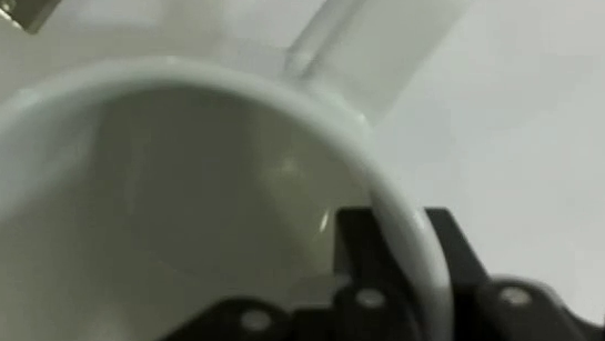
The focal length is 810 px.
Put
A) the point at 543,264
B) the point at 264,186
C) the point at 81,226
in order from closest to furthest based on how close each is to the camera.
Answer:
the point at 81,226, the point at 264,186, the point at 543,264

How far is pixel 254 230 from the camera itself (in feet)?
0.74

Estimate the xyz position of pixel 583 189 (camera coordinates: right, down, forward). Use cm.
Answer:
(7.9, 0.5, 23.6)

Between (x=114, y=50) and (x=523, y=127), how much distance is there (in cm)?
11.5

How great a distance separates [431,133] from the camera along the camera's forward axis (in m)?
0.23

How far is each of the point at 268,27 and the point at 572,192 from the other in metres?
0.10

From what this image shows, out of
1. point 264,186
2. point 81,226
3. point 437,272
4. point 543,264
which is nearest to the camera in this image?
point 437,272

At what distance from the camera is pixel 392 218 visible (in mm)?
141

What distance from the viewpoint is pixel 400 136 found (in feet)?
0.76

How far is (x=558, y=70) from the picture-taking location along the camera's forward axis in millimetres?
227

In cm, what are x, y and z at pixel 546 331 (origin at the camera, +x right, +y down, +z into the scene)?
(3.5, 2.3, 12.1)

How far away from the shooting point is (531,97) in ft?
0.75

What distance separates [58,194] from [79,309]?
0.090 ft

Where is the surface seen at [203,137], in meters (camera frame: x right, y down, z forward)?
(-0.027, -0.009, 0.218)

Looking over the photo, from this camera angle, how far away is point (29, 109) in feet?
0.47

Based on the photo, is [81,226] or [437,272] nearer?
[437,272]

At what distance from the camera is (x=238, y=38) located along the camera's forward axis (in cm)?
22.3

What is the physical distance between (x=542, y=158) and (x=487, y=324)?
11.9 cm

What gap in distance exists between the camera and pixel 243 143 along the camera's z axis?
219 mm

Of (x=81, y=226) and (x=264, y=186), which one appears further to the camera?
(x=264, y=186)

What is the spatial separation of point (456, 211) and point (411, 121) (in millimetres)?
30
